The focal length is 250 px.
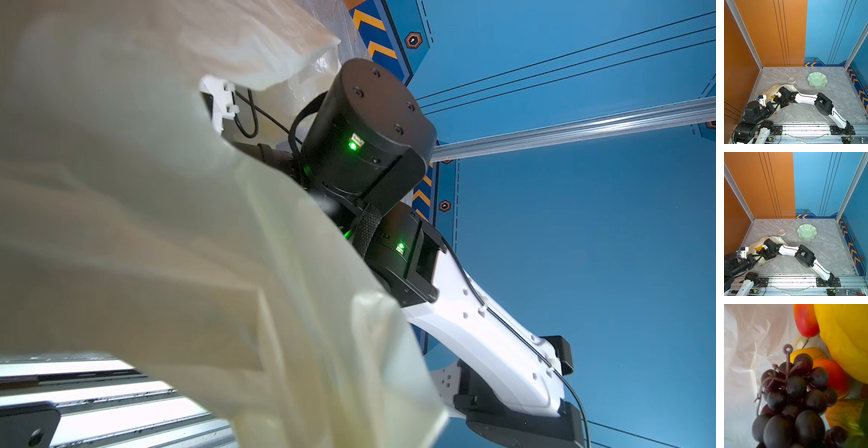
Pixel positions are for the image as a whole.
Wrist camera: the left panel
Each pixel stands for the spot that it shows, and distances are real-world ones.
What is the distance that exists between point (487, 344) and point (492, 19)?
0.695 meters

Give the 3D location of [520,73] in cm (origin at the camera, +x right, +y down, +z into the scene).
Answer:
(47.4, -37.8, 69.4)

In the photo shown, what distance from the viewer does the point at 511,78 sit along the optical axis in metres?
0.711

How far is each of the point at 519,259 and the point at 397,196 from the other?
864 millimetres

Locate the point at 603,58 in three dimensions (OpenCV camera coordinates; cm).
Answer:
(63.1, -37.3, 62.2)

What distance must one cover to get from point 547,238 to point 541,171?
0.217 meters

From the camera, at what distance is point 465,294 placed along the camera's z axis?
0.708ft

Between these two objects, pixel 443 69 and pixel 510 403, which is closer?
pixel 510 403

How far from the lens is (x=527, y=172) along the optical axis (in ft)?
2.808

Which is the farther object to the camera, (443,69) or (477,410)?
(443,69)

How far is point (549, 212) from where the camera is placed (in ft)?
2.573

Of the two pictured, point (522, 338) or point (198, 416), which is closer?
point (522, 338)

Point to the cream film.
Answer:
[155, 193]

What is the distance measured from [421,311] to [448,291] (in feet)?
0.099

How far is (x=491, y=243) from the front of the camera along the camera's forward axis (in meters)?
0.837

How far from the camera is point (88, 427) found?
0.736 feet

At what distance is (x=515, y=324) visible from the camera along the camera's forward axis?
0.246 m

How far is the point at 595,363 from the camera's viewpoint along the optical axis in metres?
0.628
